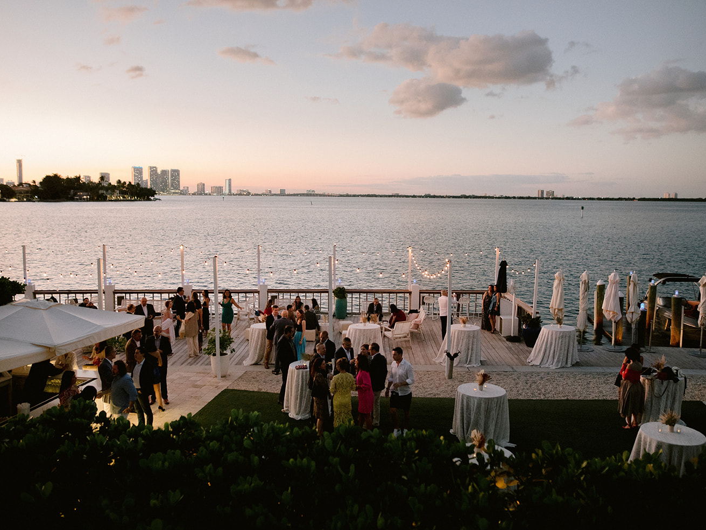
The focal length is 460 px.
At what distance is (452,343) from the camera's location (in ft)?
41.7

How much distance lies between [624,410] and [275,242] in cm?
6298

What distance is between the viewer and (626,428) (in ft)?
28.6

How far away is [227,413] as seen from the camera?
9255 millimetres

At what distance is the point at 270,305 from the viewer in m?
14.3

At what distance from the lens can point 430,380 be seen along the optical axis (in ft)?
37.5

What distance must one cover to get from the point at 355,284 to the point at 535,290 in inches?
891

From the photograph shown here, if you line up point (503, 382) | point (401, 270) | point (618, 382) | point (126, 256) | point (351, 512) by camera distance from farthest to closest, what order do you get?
point (126, 256) → point (401, 270) → point (503, 382) → point (618, 382) → point (351, 512)

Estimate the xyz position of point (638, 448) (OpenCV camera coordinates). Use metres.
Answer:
(4.02, 2.59, 6.71)

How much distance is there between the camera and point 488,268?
43.2m

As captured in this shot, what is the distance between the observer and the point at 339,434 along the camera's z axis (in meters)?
3.69

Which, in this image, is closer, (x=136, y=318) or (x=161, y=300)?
(x=136, y=318)

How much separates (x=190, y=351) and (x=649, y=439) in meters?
10.8

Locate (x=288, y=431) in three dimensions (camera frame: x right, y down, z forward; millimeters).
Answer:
(-533, 1372, 3840)

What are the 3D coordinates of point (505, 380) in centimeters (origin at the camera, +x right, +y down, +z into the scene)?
(367, 279, 1140)

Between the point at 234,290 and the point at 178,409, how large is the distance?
9520 mm

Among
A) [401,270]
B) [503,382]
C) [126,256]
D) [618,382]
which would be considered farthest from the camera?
[126,256]

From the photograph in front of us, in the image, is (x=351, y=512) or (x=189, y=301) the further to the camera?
(x=189, y=301)

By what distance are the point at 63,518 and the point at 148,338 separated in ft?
19.4

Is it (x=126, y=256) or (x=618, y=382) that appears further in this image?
(x=126, y=256)

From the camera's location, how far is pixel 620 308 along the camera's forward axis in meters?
14.0

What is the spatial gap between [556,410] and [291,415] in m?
5.33

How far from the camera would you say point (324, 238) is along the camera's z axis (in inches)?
2983
